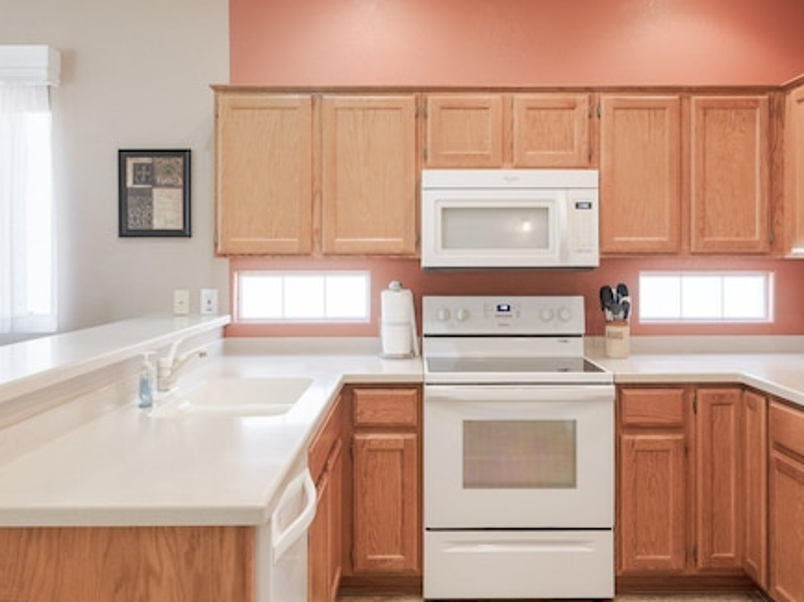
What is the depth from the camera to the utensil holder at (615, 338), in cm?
325.8
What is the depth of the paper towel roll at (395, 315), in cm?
319.7
